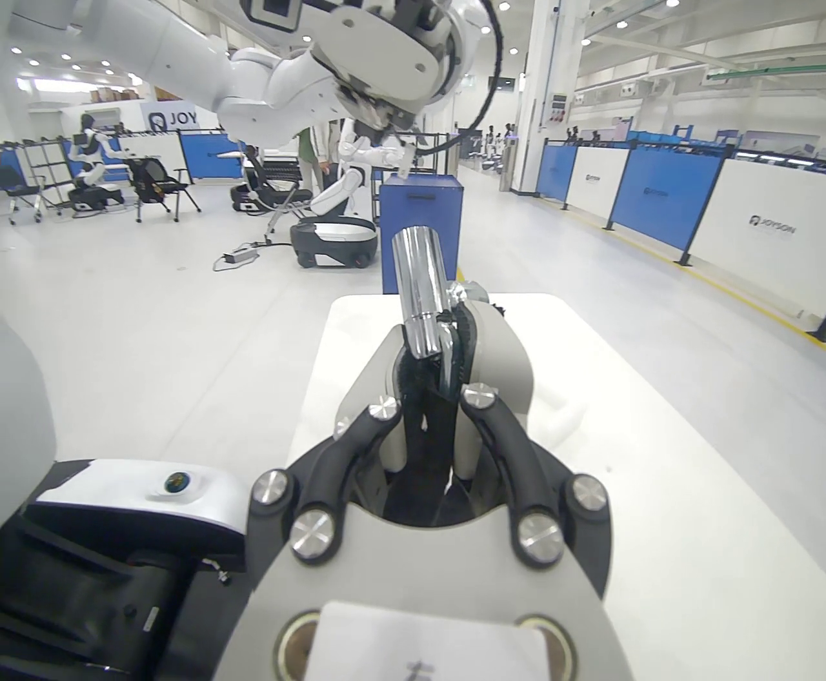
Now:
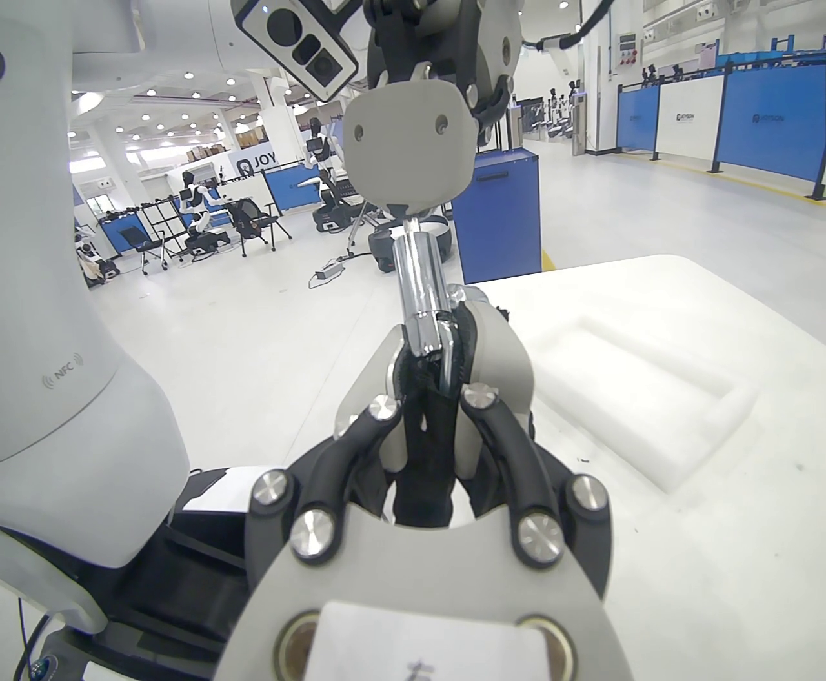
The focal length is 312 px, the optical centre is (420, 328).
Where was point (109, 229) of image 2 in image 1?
out of view
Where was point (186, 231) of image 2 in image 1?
[71, 181]
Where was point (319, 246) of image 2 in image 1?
[232, 227]
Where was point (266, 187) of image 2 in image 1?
[180, 150]
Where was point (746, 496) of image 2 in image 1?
hidden
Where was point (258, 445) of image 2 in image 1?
[132, 437]
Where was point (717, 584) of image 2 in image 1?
hidden
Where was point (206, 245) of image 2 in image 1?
[93, 201]
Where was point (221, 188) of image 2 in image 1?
[124, 140]
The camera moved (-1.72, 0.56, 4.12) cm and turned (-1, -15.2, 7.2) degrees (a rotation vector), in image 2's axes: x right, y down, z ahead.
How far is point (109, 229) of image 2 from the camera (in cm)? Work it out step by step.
In image 1: out of view, so can't triangulate
Depth by eye ≈ 515.0 cm
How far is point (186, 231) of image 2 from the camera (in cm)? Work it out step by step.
In image 1: (71, 181)
Lens distortion: too large to triangulate
Depth by eye ≈ 497.1 cm
